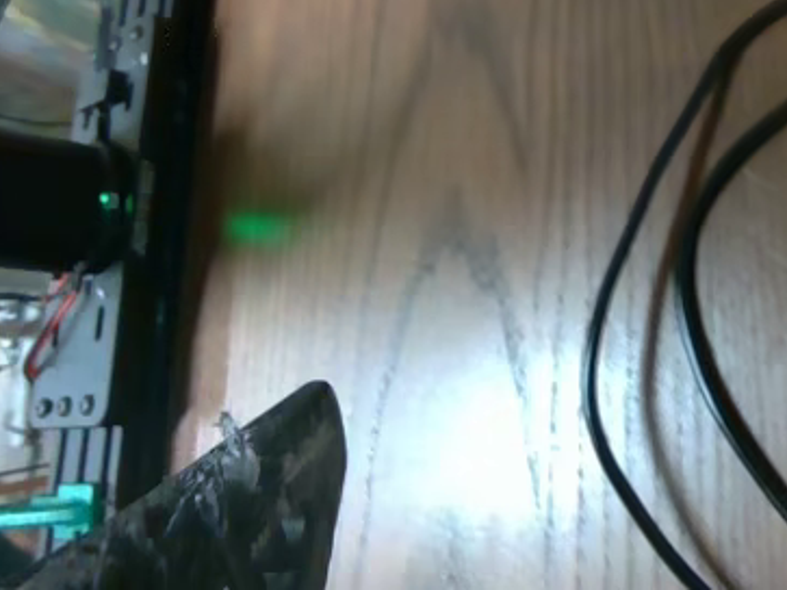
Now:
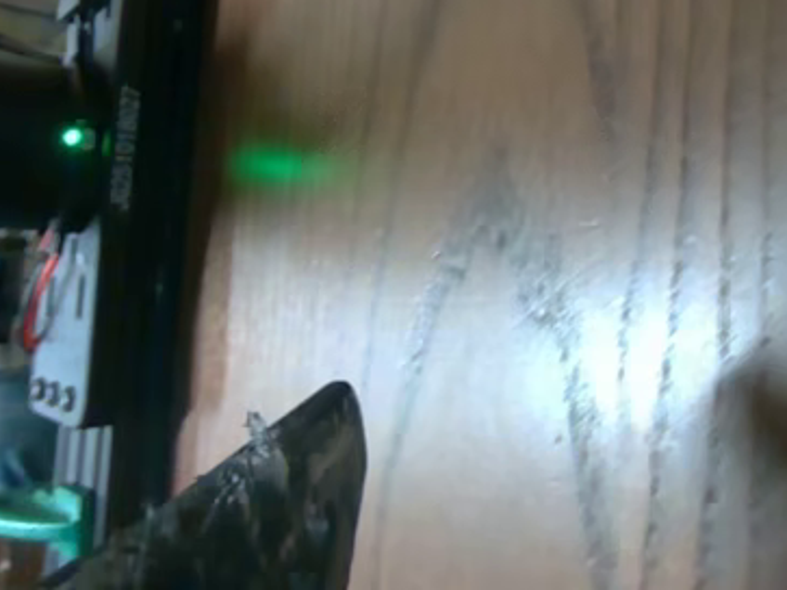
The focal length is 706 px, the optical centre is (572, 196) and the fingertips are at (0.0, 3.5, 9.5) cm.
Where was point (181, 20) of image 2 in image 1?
[181, 115]
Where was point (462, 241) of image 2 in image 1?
[429, 276]
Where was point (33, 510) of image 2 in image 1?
[38, 507]
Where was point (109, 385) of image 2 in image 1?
[123, 391]
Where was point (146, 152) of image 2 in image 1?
[157, 212]
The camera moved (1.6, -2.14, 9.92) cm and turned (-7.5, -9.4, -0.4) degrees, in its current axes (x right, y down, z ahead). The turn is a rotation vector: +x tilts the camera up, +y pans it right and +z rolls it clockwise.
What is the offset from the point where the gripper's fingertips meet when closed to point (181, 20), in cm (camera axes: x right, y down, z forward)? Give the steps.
Match in image 1: (181, 115)
Lens distortion: small
Corrected for the turn = (181, 115) rotated by (7.5, 9.4, 0.4) degrees = (315, 26)
Parallax in x = 315 − 181 = 134 px
Pixels from centre = 315 − 572 = -257 px
Depth = (focal length × move right − pixels from centre × move ahead) ÷ parallax = (706 × 1.6 − (-257) × 9.92) ÷ 134 = (1129.6 − (-2549.44)) ÷ 134 = 3679.04 ÷ 134 = 27.5 cm
Right of the camera ≈ -15.4 cm
Down from the camera ≈ -6.9 cm
From the fingertips = (right, down, depth) − fingertips = (-15.4, -6.9, 27.5) − (0.0, 3.5, 9.5) = (-15.4, -10.4, 18.0) cm
Between the fingers? no
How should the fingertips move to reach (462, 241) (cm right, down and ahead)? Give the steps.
Match in image 1: (429, 276)
Lens distortion: small
Corrected for the turn = (429, 276) rotated by (7.5, 9.4, 0.4) degrees = (547, 182)
Parallax in x = 547 − 462 = 85 px
Pixels from centre = 547 − 572 = -25 px
Depth = (focal length × move right − pixels from centre × move ahead) ÷ parallax = (706 × 1.6 − (-25) × 9.92) ÷ 85 = (1129.6 − (-248)) ÷ 85 = 1377.6 ÷ 85 = 16.2 cm
Right of the camera = (x − centre x) × depth ÷ focal length = (462 − 572) × 16.2 ÷ 706 = -2.5 cm
Down from the camera = (y − centre y) × depth ÷ focal length = (241 − 196) × 16.2 ÷ 706 = 1.0 cm
From the fingertips = (right, down, depth) − fingertips = (-2.5, 1.0, 16.2) − (0.0, 3.5, 9.5) = (-2.5, -2.5, 6.7) cm
Between the fingers? no
